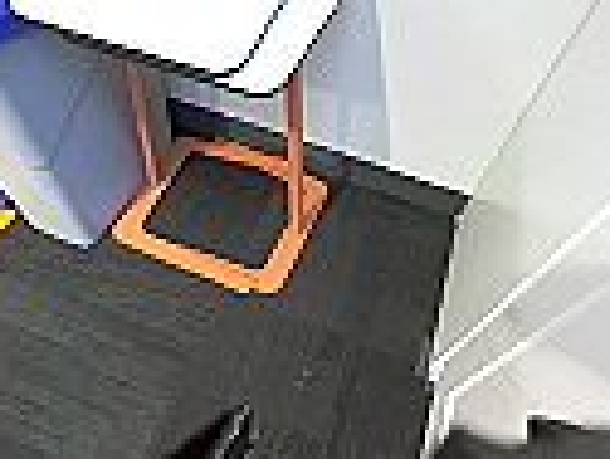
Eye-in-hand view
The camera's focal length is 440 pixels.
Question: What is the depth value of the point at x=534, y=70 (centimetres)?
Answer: Depth: 92.8 cm.

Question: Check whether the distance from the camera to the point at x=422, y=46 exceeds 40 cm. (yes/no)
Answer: yes

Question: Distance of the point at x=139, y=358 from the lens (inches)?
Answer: About 38.7 in.

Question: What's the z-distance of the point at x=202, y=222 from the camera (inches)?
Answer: 47.7 in or so.

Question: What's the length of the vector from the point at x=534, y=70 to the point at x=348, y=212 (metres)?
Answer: Best guess: 0.582 m.

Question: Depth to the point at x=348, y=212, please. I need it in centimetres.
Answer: 129.1 cm.

